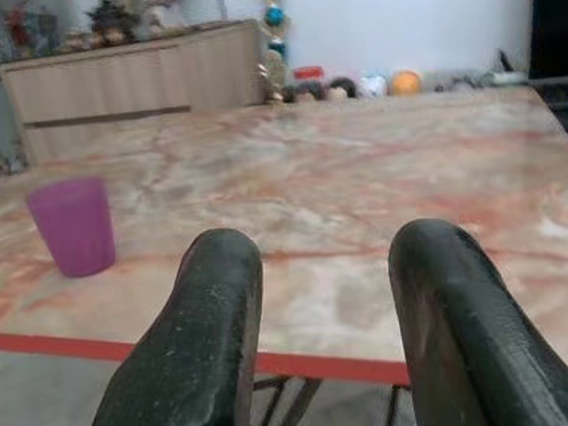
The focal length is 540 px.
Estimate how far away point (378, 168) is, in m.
0.693
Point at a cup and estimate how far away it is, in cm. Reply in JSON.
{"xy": [73, 226], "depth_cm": 48.4}
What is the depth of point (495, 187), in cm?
58.1
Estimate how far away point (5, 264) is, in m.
0.564
